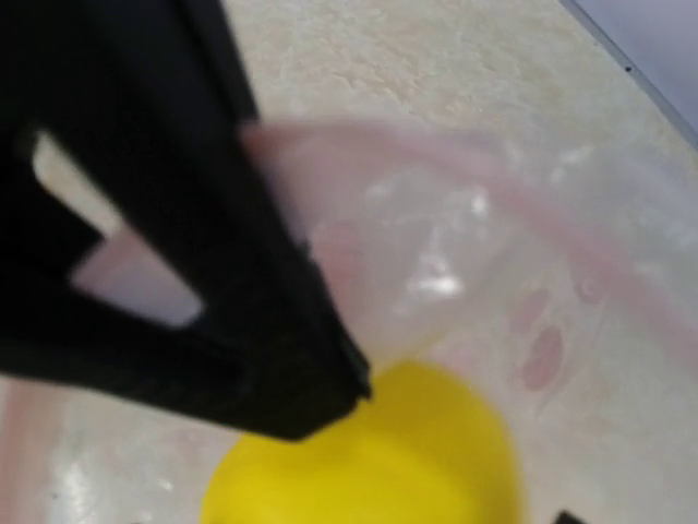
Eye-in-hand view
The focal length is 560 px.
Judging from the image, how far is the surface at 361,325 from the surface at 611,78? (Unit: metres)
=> 0.339 m.
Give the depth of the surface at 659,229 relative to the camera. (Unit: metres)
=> 0.398 m.
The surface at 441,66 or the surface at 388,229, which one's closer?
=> The surface at 388,229.
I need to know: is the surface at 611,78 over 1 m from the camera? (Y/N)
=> N.
